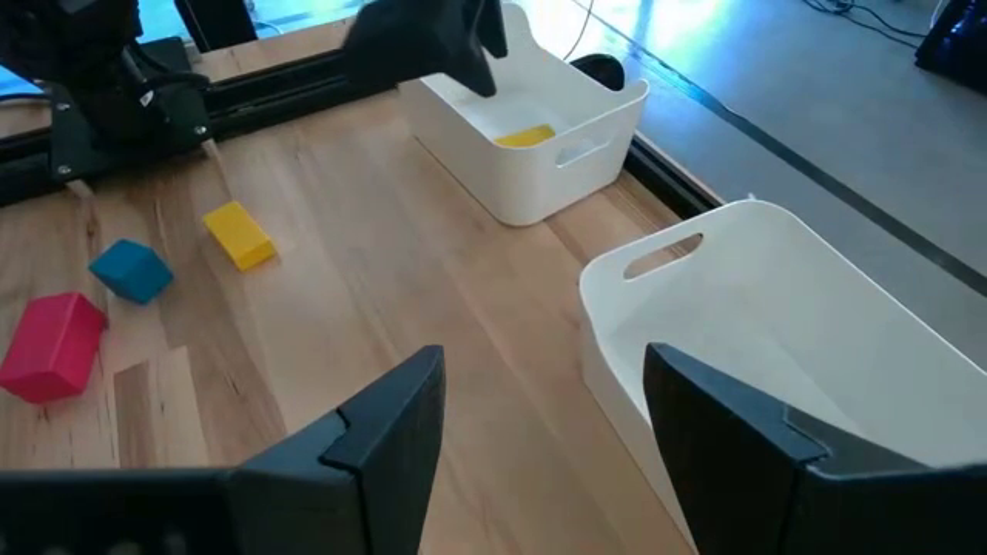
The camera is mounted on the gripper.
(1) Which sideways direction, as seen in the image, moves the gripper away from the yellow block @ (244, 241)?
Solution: right
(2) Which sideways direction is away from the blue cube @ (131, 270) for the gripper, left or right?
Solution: right
